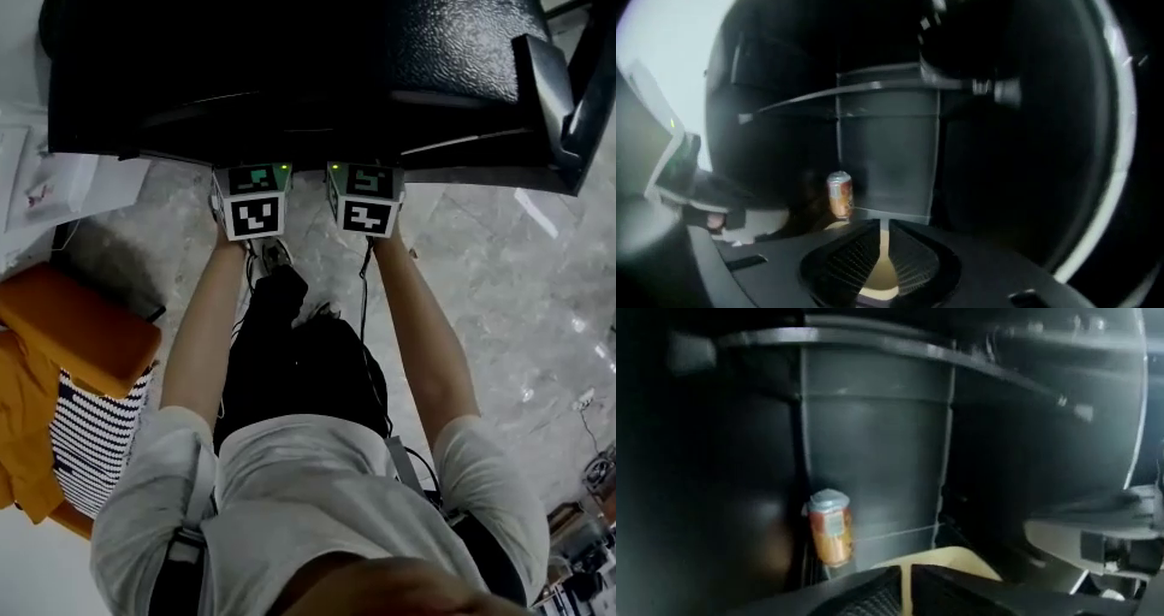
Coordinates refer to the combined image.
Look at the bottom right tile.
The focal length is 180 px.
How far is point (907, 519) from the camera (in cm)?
40.8
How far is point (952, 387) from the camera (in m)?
0.343
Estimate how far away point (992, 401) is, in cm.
26.9
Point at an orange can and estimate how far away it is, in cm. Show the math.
Location: (829, 528)
Edges: (810, 529), (850, 527)
Size in pixels = √((850 − 810)² + (529 − 527)²) = 40 px
True size ≈ 5.9 cm
Distance = focal length × true size / size in pixels = 180 × 5.9 / 40 = 26.6 cm
